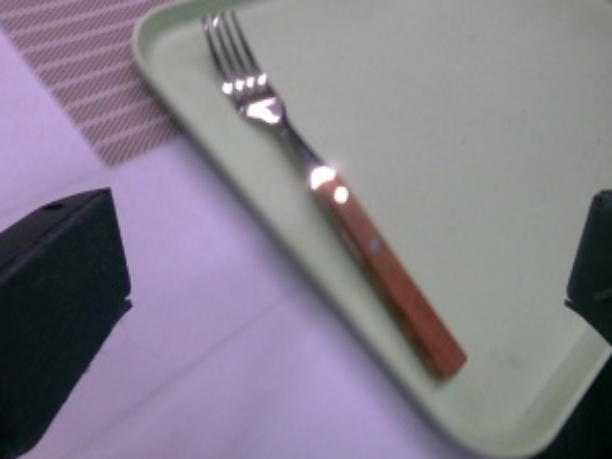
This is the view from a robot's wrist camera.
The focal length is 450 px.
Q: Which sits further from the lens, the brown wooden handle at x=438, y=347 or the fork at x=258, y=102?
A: fork
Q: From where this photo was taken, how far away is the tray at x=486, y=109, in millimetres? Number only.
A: 270
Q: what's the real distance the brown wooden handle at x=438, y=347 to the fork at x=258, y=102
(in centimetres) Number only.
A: 14.6
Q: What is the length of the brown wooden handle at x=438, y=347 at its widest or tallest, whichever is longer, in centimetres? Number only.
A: 10.3
